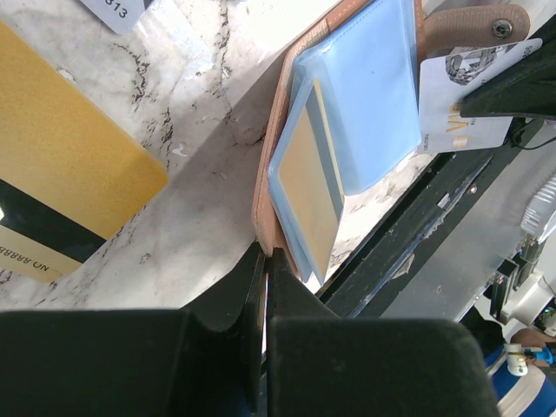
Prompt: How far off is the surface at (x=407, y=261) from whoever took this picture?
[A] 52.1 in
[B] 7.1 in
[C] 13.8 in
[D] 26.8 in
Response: [C]

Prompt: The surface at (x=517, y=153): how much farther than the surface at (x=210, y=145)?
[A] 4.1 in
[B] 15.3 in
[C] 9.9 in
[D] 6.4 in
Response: [C]

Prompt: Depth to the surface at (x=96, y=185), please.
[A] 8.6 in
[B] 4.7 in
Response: [B]

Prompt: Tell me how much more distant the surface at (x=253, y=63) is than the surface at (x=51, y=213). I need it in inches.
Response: 0.9 in

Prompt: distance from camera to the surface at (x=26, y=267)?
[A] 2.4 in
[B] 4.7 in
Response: [B]

